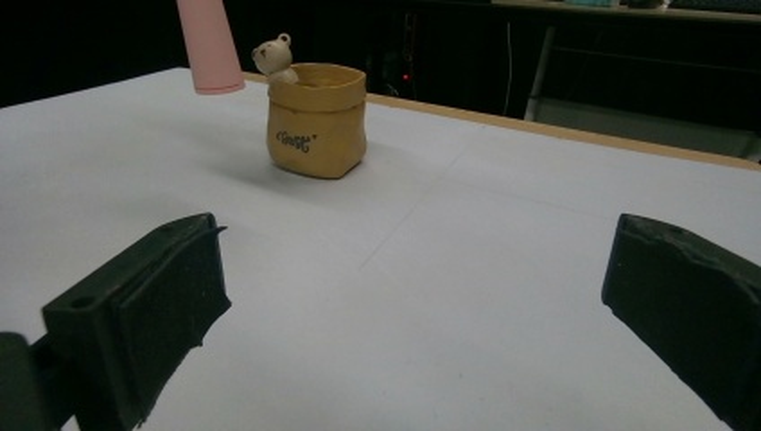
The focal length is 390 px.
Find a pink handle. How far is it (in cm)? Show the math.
Position in the image: (210, 45)
Edges: (186, 50), (232, 40)
Size in pixels = sqrt((232 - 186)^2 + (50 - 40)^2) = 47 px
True size: about 2.8 cm
Depth = focal length * true size / size in pixels = 390 * 2.8 / 47 = 23.2 cm
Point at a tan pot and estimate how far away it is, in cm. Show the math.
Position in the image: (314, 121)
Edges: (268, 120), (363, 120)
Size in pixels = 363 - 268 = 95 px
True size: about 7.7 cm
Depth = focal length * true size / size in pixels = 390 * 7.7 / 95 = 31.6 cm
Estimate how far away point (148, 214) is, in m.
0.28
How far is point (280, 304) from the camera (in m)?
0.21
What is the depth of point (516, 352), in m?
0.18
